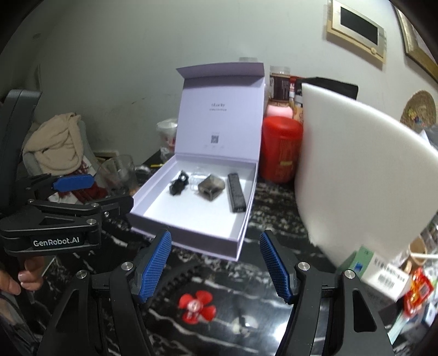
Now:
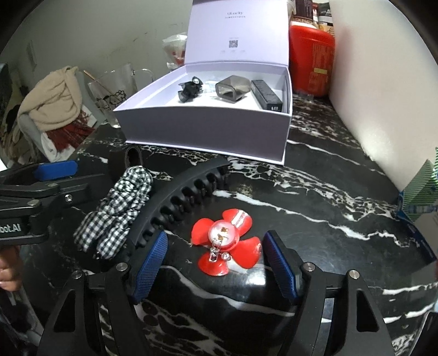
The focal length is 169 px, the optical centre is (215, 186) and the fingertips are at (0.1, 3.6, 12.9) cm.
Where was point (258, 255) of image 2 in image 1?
[214, 315]
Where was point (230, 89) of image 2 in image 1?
[208, 190]
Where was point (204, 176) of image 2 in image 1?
[186, 271]
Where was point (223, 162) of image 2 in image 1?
[197, 263]
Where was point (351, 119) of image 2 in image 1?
[304, 211]
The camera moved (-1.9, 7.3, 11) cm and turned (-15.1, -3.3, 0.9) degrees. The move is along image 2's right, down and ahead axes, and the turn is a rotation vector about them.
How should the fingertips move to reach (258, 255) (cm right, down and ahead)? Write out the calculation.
In image 1: (214, 315)
Lens distortion: too large to triangulate
Depth by eye: about 11.4 cm
Right of the camera: about 3.1 cm
Down from the camera: about 5.1 cm
From the fingertips = (right, down, depth) - fingertips = (3.1, 5.1, 11.4) - (0.1, 3.6, 12.9) = (3.0, 1.5, -1.5) cm
If I closed now, would that point be between the fingertips? maybe
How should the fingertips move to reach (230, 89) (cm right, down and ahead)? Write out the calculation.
In image 1: (208, 190)
Lens distortion: too large to triangulate
Depth by eye: about 23.9 cm
Right of the camera: about 2.4 cm
Down from the camera: about -15.8 cm
From the fingertips = (right, down, depth) - fingertips = (2.4, -15.8, 23.9) - (0.1, 3.6, 12.9) = (2.3, -19.4, 11.0) cm
If I closed now, would that point be between the fingertips? no
